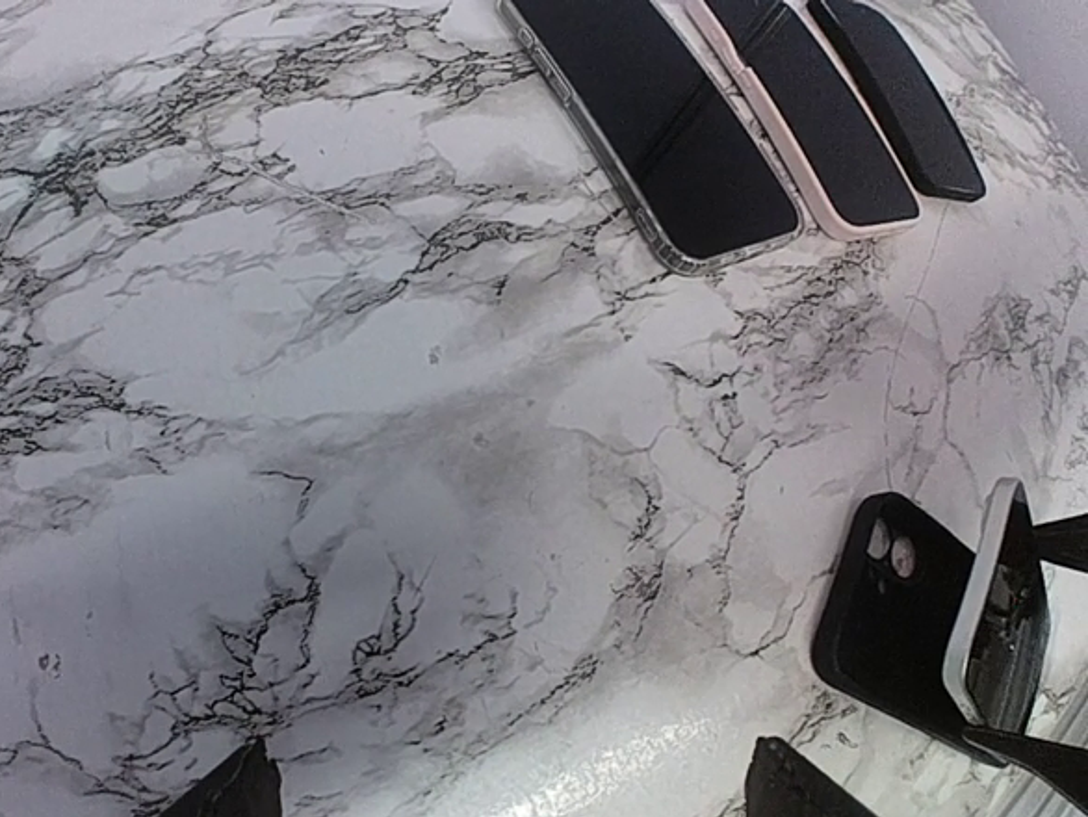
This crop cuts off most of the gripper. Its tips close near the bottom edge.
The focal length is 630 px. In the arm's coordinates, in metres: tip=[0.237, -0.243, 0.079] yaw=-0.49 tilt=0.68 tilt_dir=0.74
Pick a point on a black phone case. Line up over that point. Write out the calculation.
Black phone case: at (905, 101)
Where the gripper would land: (443, 706)
Error right in the picture ~ 0.254 m
Error up in the picture ~ 0.285 m
Picture right, in the arm's axes = (cos(yaw), sin(yaw)) = (cos(-0.49), sin(-0.49)) = (0.882, -0.471)
Picture up, in the arm's axes = (-sin(yaw), cos(yaw)) = (0.471, 0.882)
Move = error right * picture right + error up * picture up = 0.254 * (0.882, -0.471) + 0.285 * (0.471, 0.882) = (0.358, 0.132) m
New position = tip + move = (0.237, -0.243) + (0.358, 0.132) = (0.595, -0.111) m
Distance to move = sqrt(0.358**2 + 0.132**2) = 0.382 m
Lined up to begin with (within 0.02 m)? 0.382 >= 0.02, so no
